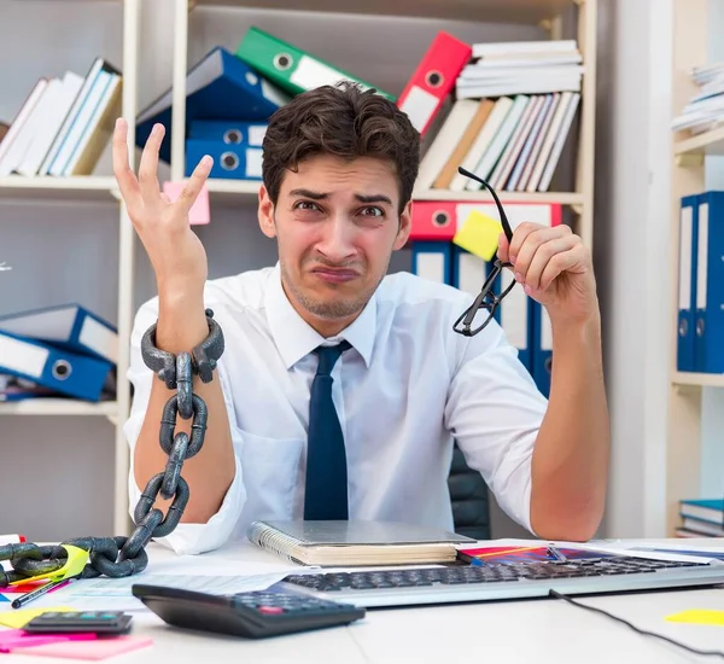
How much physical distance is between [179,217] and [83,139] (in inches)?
47.2

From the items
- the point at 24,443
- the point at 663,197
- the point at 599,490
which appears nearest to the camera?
the point at 599,490

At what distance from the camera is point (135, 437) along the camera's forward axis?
54.0 inches

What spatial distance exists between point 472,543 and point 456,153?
4.40 ft

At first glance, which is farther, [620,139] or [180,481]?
[620,139]

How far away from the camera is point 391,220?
1.63 m

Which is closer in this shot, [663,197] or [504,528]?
[663,197]

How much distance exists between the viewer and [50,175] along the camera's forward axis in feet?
7.26

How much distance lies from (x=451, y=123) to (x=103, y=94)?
82cm

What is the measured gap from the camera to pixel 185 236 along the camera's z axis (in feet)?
3.75

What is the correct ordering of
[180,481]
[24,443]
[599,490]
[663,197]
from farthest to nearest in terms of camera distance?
[24,443] → [663,197] → [599,490] → [180,481]

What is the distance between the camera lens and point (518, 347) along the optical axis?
2281 mm

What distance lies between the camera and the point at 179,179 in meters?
2.20

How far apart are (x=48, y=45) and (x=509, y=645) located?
87.1 inches

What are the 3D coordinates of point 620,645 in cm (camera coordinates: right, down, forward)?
(20, 24, 73)

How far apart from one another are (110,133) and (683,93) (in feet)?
4.52

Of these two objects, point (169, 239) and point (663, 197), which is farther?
point (663, 197)

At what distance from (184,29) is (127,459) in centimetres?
101

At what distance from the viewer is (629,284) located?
2232mm

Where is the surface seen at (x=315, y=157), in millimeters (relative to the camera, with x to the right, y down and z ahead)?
(-77, -289, 1576)

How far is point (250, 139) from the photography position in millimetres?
2262

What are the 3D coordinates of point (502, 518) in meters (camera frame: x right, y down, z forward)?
(0.38, 0.50, 2.55)

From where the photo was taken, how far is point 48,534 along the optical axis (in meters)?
2.48
